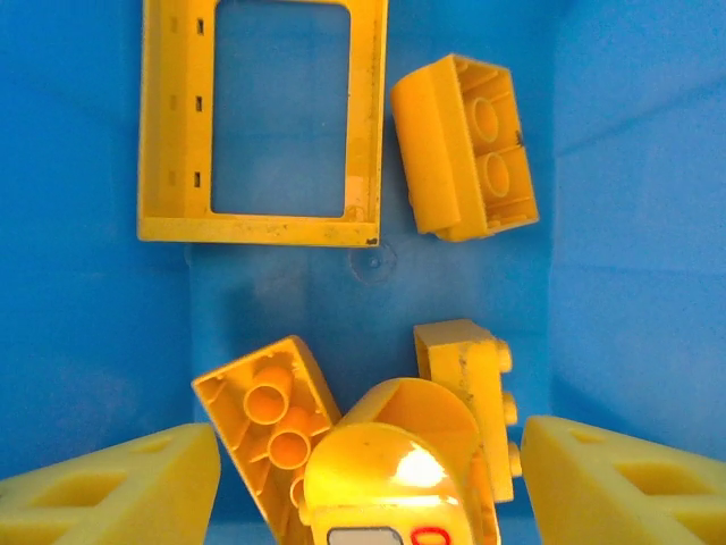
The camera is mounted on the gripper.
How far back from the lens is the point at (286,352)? 13.1 cm
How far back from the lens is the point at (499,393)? 12.1 cm
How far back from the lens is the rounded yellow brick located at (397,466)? 9.6 cm
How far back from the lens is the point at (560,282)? 14.6 cm
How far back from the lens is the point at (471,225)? 12.1 cm
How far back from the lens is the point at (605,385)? 12.3 cm
